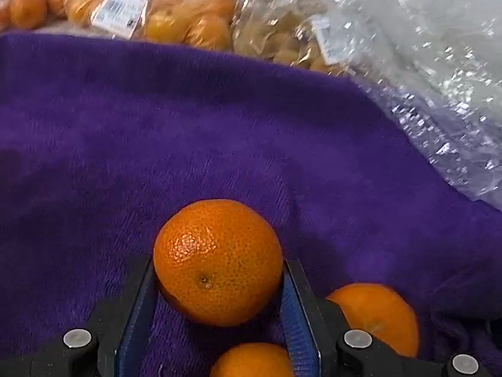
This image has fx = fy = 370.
- estimated width of the orange located at column 218, row 258: 4.0 centimetres
- more distant of the purple towel / the orange located at column 218, row 258: The purple towel
